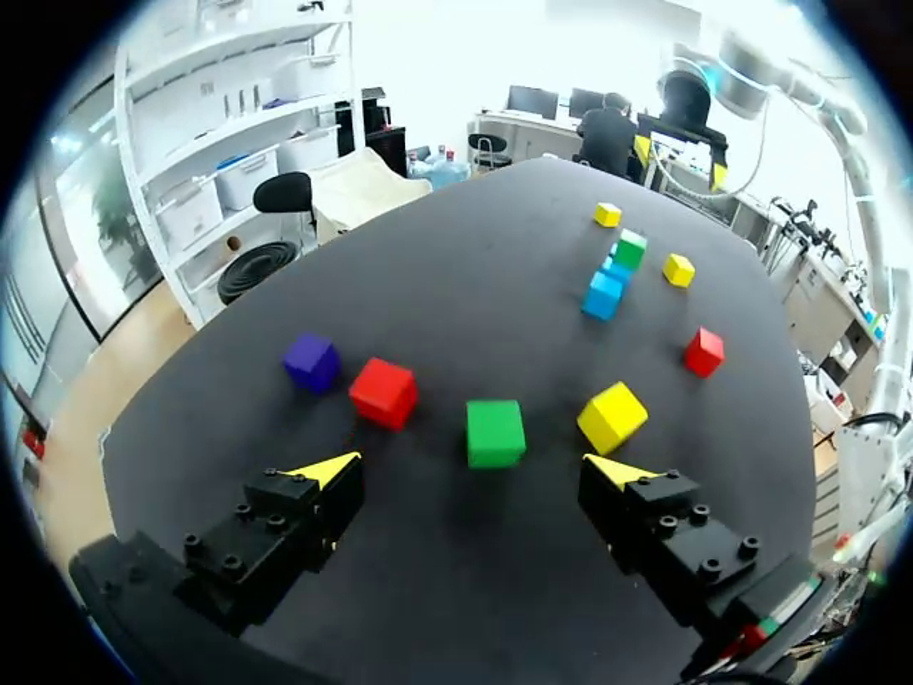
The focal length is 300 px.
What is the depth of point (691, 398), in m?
0.213
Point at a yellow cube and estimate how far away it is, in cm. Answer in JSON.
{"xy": [614, 414], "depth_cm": 16.9}
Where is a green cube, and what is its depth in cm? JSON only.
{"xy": [495, 441], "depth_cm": 15.7}
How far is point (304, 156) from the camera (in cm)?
103.4
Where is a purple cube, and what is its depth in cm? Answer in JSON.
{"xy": [311, 360], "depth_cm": 18.8}
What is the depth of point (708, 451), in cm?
17.7
